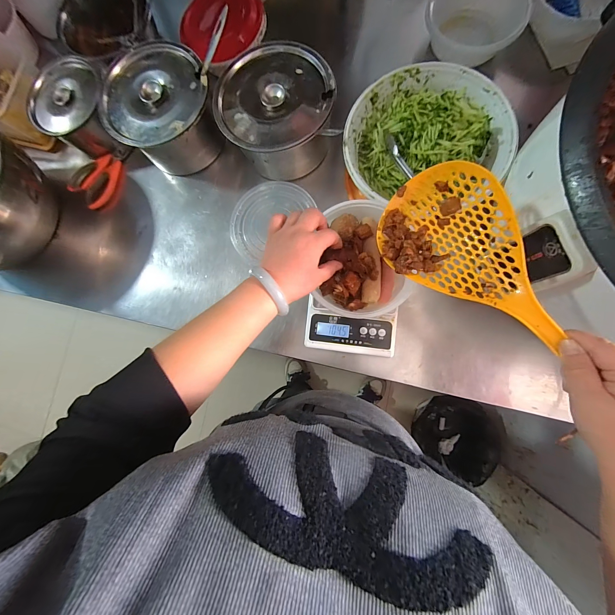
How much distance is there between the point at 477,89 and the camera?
44.0 cm

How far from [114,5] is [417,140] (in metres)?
0.685

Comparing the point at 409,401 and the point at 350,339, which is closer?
the point at 350,339

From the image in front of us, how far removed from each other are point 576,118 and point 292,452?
381 millimetres

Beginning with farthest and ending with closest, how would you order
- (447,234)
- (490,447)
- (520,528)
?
(490,447), (520,528), (447,234)

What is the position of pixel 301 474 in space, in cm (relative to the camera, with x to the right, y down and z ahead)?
(-0.4, 10.7, 18.2)

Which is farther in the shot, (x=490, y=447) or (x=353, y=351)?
(x=490, y=447)

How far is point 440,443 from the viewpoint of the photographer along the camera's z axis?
114.3 cm

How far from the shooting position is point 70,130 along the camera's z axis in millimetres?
546

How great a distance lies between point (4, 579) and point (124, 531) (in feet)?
0.161

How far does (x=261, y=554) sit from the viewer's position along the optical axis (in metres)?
0.145

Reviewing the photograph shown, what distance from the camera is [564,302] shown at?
0.335 m

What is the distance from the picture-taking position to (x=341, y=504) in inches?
7.02

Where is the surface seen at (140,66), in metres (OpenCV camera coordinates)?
(-0.288, -0.416, 0.490)

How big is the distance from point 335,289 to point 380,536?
0.270 metres

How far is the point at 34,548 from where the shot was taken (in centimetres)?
14.1

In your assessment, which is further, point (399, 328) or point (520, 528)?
point (520, 528)

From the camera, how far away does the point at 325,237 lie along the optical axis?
34.6 cm

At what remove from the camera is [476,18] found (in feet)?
1.792

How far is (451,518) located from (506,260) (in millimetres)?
240

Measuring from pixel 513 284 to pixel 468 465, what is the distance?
101.9 cm

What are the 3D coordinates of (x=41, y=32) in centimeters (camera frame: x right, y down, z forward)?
(-61.1, -63.3, 65.2)

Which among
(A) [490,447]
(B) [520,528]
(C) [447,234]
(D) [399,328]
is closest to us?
(C) [447,234]
